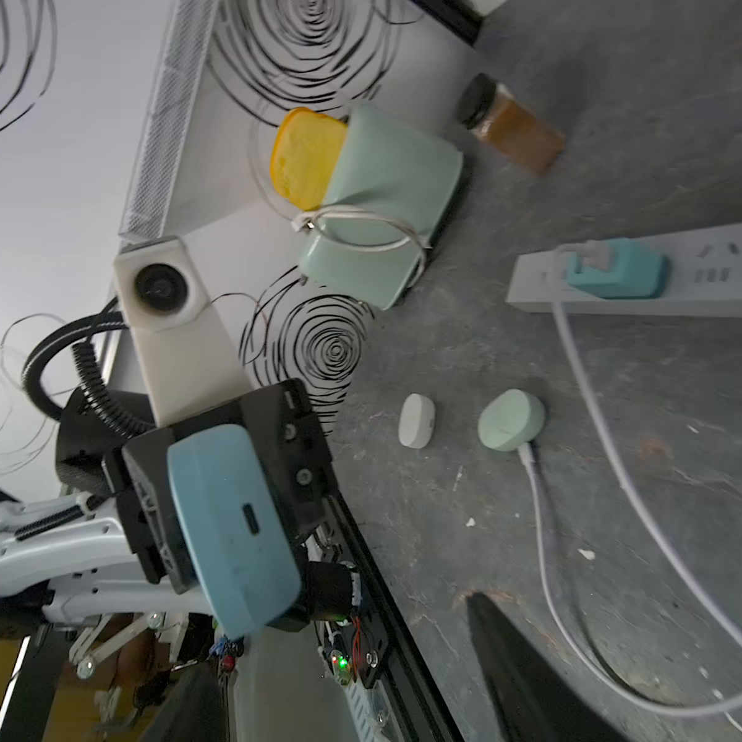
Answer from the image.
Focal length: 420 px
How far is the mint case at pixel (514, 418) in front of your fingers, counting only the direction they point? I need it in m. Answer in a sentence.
The gripper's remaining advance to be level with the mint case at pixel (514, 418) is 0.249 m.
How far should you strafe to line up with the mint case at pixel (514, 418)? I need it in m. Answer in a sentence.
Seen from the wrist camera, the mint case at pixel (514, 418) is offset from the fingertips by 0.142 m right.
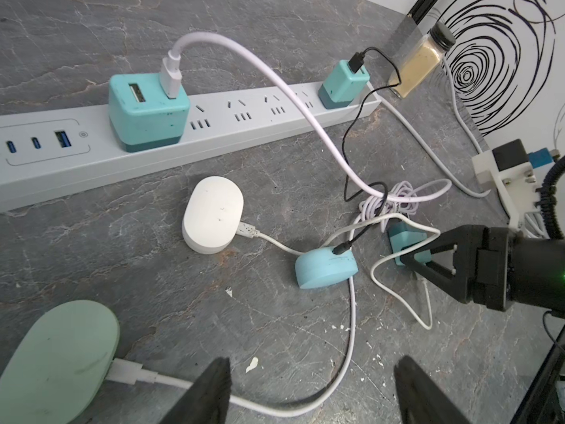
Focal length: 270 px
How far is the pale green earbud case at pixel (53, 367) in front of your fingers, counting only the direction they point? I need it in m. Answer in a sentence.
The gripper's remaining advance to be level with the pale green earbud case at pixel (53, 367) is 0.025 m.
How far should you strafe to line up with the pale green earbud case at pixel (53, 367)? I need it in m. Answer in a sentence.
Seen from the wrist camera, the pale green earbud case at pixel (53, 367) is offset from the fingertips by 0.132 m left.
